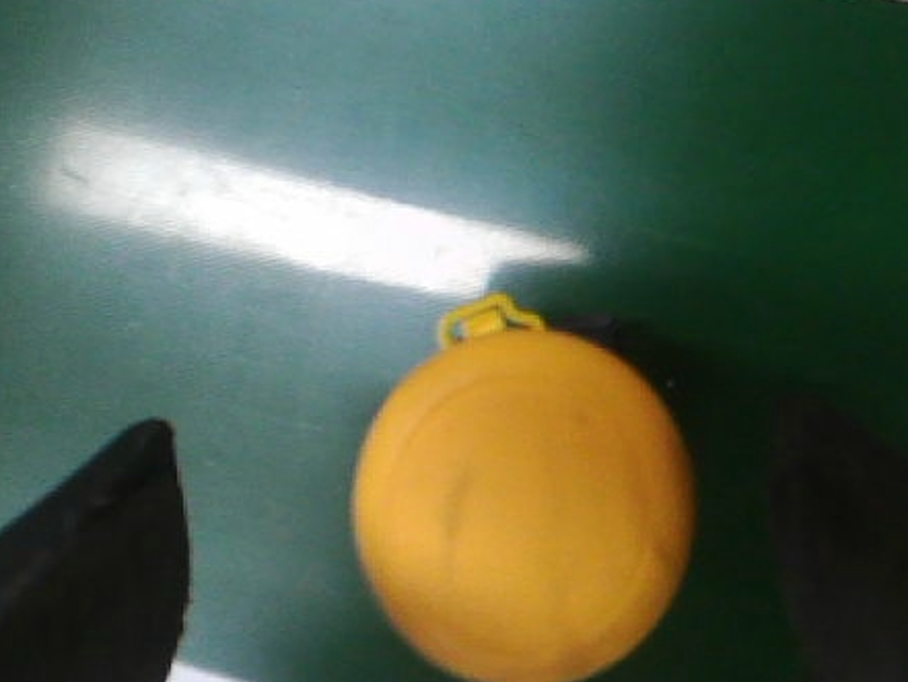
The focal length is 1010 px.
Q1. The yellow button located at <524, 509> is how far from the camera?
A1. 13.0cm

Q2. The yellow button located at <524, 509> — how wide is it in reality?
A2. 4.6cm

